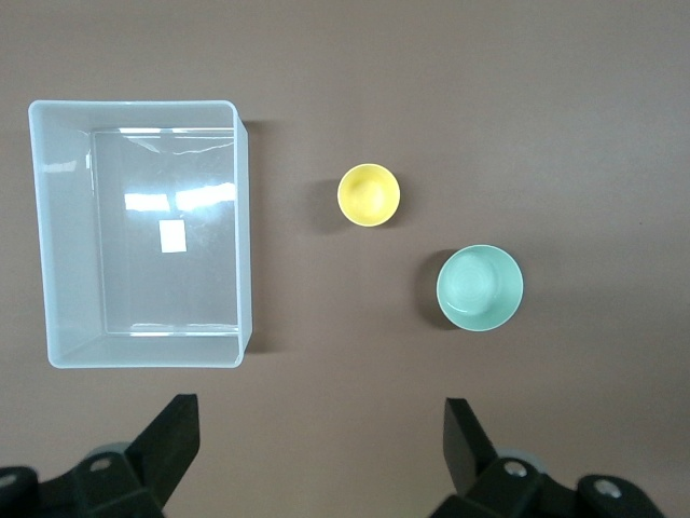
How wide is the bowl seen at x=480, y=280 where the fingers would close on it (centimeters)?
11.7 cm.
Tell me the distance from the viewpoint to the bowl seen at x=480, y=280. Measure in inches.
24.2 in.
